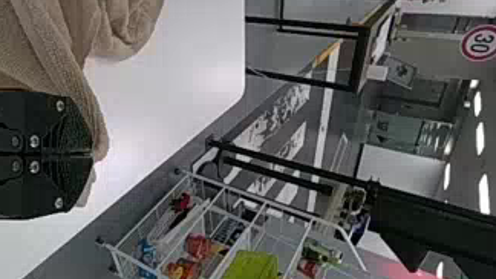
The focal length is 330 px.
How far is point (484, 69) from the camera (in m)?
6.727
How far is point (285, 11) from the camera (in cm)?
295.3
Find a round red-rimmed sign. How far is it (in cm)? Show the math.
Pixel: (482, 43)
Edge pixels: (483, 25), (483, 60)
Size in the image = 60 − 25 = 35 px
True size ≈ 48.1 cm
Depth = focal length × true size / size in the image = 330 × 48.1 / 35 = 453.5 cm
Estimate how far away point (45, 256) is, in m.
0.490
